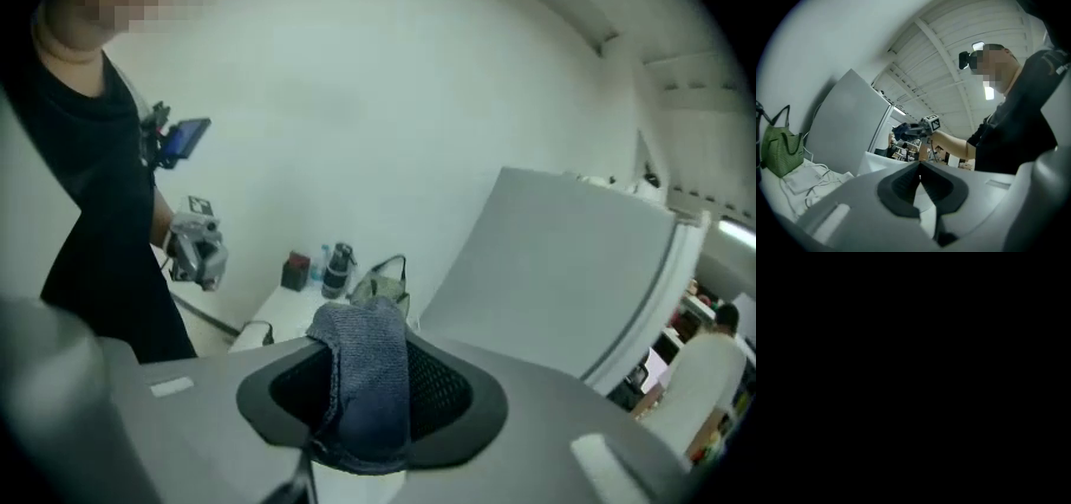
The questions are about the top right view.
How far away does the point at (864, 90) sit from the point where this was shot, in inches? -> 19.4in
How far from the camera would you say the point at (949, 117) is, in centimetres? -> 290.5cm
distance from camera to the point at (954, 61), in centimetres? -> 105.1cm
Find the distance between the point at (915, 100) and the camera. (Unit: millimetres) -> 2336mm
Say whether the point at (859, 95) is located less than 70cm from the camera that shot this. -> Yes
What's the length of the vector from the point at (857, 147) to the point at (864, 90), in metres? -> 0.451m
